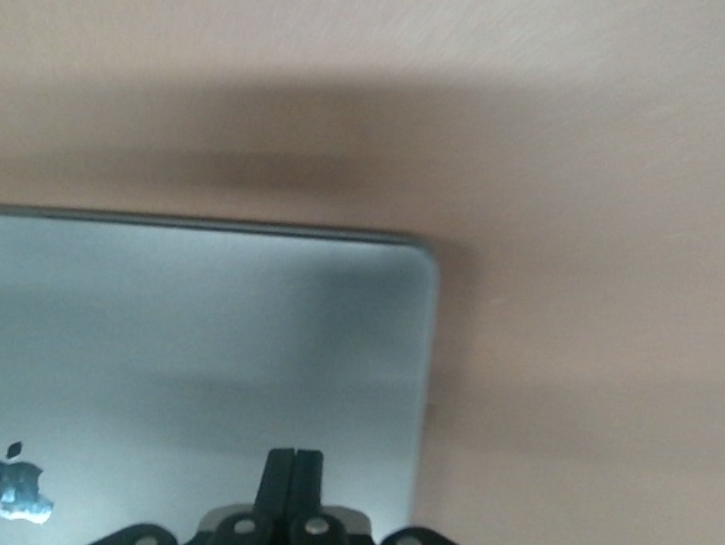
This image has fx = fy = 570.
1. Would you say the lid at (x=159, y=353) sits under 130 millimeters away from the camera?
No
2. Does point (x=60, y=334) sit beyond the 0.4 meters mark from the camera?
No
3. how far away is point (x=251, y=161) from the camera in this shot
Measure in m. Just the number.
0.170
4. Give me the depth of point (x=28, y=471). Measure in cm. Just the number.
20.7
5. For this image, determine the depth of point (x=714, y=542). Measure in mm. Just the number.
207
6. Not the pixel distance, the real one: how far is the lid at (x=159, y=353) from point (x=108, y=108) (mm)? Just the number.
79
